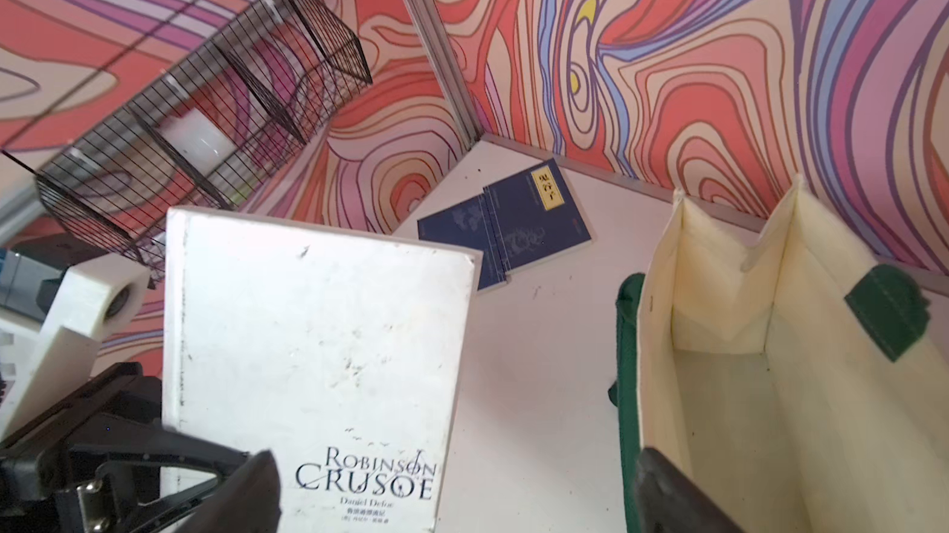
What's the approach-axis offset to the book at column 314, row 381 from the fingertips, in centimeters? 10.2 centimeters in the pointing direction.
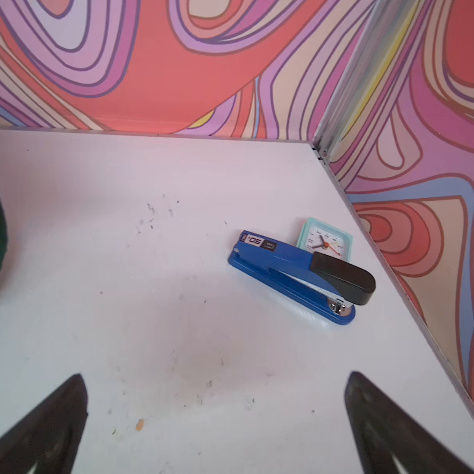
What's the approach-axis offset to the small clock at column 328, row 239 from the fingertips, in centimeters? 24.5 centimeters in the pointing direction.
